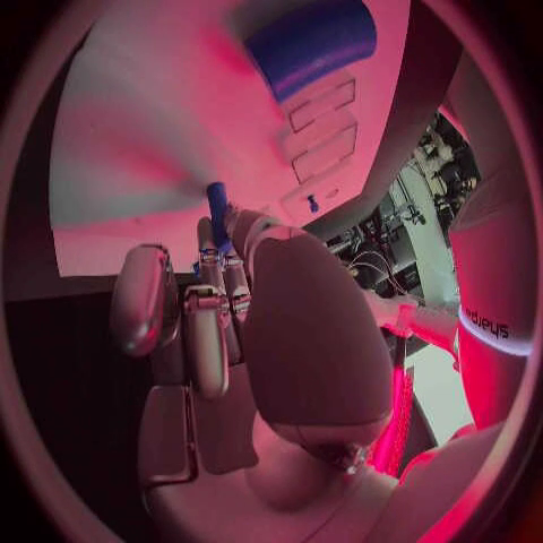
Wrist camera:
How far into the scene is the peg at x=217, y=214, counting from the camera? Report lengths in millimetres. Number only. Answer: 120
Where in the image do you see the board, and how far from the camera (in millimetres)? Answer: x=147, y=148, 65 mm
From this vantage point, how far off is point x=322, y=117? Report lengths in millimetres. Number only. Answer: 94
